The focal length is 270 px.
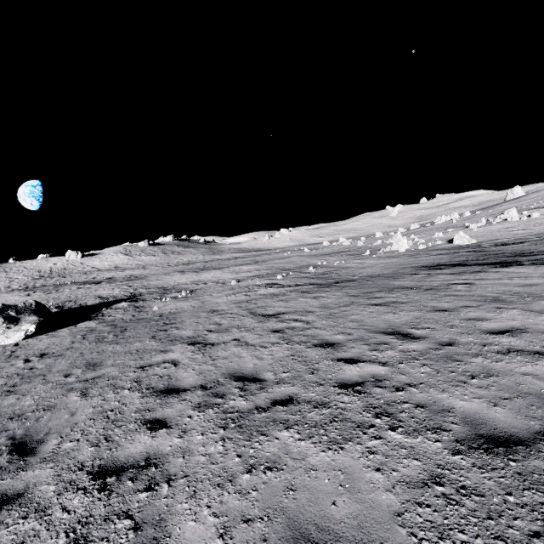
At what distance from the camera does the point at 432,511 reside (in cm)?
273

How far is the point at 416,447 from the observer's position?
3529mm

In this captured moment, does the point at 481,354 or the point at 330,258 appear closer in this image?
the point at 481,354

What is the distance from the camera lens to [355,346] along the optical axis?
6.91 m

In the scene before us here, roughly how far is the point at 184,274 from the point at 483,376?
34.6 m

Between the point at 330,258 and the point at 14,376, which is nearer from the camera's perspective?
the point at 14,376

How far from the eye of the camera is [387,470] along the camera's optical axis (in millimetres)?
3262

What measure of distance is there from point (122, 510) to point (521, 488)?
447 cm

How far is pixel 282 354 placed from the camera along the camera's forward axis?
708 cm

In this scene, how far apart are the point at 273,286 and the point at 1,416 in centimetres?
1401

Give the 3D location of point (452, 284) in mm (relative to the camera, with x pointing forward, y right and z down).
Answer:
(11688, 7761, 530)

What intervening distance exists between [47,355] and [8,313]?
7.74m

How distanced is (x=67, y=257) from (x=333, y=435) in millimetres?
85989

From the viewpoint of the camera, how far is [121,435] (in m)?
4.77

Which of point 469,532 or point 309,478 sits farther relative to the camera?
point 309,478

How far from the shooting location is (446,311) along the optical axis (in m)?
8.44

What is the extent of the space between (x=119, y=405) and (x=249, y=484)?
152 inches

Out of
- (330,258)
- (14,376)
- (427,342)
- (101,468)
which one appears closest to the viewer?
(101,468)

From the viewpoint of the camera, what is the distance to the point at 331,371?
5805 mm

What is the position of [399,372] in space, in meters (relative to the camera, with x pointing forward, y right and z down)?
(5.36, 2.52, 1.99)

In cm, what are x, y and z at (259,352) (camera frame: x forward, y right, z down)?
(749, -34, 221)

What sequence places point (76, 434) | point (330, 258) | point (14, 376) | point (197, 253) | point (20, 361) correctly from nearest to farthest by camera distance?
1. point (76, 434)
2. point (14, 376)
3. point (20, 361)
4. point (330, 258)
5. point (197, 253)

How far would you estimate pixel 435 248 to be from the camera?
25812 mm
